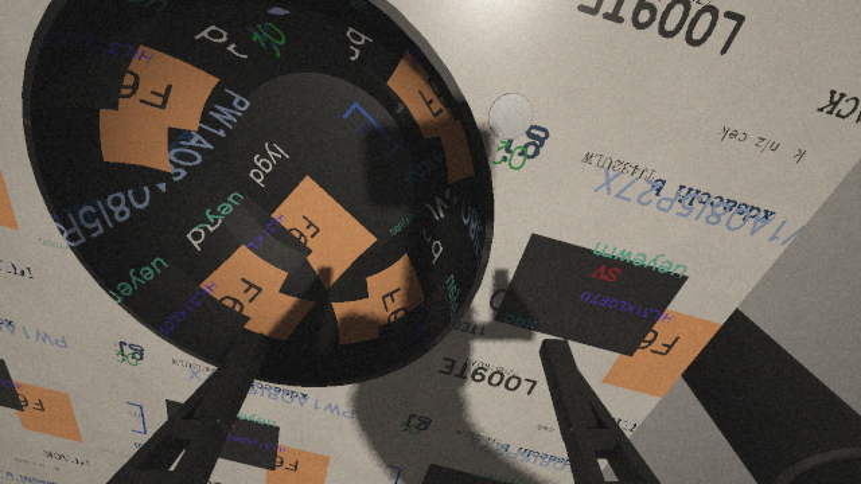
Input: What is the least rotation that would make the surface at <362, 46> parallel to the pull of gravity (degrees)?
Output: 39°
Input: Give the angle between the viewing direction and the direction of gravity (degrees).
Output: 27°
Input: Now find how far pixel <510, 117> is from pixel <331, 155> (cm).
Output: 10 cm
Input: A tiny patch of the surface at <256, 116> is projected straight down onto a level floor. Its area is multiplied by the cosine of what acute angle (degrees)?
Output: 0°
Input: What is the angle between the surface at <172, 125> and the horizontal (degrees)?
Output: 48°
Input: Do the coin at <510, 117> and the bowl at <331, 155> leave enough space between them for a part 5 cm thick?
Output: nope
